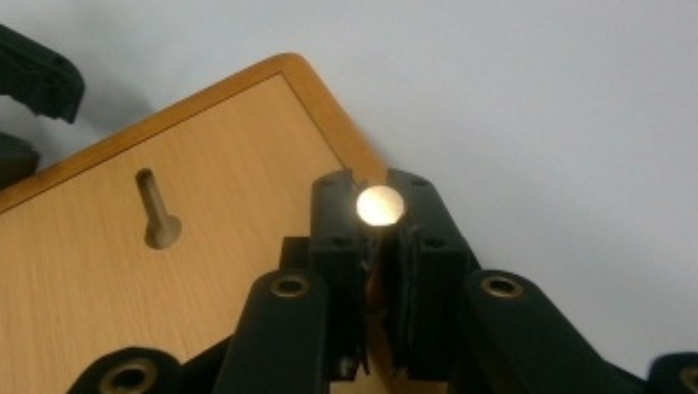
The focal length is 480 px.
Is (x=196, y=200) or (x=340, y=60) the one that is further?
(x=340, y=60)

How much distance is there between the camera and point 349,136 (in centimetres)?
12.1

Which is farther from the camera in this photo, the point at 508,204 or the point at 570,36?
the point at 570,36

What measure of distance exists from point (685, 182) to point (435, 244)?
12.3 cm

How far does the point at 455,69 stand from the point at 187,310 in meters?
0.149

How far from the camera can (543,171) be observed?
0.166m

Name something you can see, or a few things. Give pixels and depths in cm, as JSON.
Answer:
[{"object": "board", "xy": [107, 299], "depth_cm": 9.8}]

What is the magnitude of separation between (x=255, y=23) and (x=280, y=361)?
0.683 feet

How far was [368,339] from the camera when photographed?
8.8 centimetres

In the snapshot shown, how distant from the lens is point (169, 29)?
0.237 meters

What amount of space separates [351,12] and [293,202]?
151 mm

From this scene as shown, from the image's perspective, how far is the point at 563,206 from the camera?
157 millimetres

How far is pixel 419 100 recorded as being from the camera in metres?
0.190

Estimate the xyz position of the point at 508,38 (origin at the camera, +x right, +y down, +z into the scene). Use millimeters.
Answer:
(67, -67, 207)

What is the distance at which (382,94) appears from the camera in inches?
7.66

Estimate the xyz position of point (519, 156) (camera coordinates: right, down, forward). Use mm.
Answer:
(59, -14, 171)

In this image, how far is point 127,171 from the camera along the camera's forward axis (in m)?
0.126
